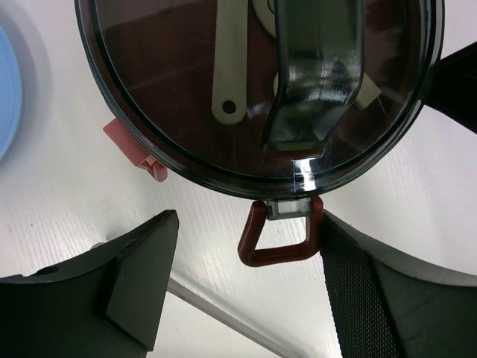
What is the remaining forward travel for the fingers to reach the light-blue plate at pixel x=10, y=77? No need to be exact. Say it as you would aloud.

Fourteen centimetres

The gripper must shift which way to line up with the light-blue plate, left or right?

Left

